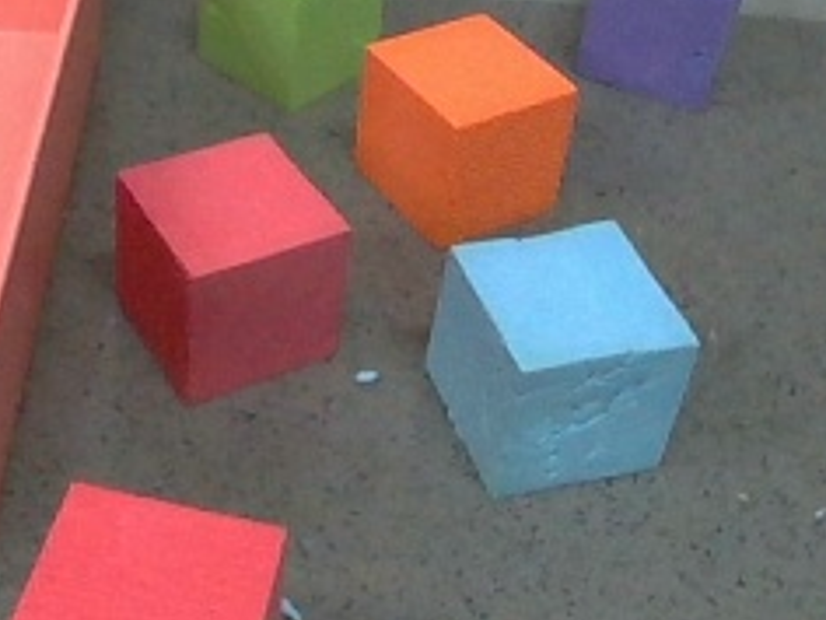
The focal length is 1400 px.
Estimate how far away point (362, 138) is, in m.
0.589
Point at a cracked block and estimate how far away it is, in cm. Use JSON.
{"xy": [561, 355], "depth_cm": 42.4}
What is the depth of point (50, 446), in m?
0.462
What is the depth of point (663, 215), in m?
0.587
